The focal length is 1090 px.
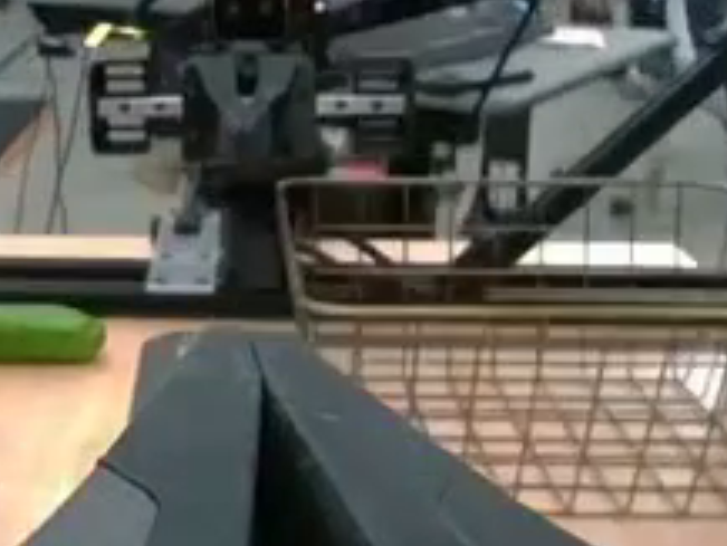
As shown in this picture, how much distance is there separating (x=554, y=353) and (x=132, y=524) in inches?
28.21

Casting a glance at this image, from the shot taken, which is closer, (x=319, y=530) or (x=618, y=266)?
(x=319, y=530)

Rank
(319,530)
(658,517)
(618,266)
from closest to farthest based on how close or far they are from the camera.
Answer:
(319,530)
(658,517)
(618,266)

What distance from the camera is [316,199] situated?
784mm

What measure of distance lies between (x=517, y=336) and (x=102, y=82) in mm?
345

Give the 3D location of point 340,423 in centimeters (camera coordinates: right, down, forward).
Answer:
(-0.2, 1.2, 8.6)

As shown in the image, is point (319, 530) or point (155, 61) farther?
point (155, 61)

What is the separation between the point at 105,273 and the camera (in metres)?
0.824

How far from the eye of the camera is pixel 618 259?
36.03 inches

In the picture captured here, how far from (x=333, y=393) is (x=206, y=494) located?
22mm

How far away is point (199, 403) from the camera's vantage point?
8.8cm

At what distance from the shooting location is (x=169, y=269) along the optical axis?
815 mm

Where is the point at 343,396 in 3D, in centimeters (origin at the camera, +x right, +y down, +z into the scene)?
(-0.2, 1.0, 9.2)

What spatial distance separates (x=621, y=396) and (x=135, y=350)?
0.308 m

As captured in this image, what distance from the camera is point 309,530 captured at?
0.080 meters

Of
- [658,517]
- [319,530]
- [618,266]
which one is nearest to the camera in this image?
[319,530]

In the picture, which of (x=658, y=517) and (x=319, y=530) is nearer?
(x=319, y=530)

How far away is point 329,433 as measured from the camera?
84mm

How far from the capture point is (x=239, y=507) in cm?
7.2

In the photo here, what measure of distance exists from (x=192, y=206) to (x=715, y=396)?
425mm

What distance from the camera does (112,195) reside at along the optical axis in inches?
146.18

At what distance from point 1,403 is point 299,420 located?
60.0 cm

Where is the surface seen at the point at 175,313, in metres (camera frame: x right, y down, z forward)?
(-0.137, 0.029, 0.782)
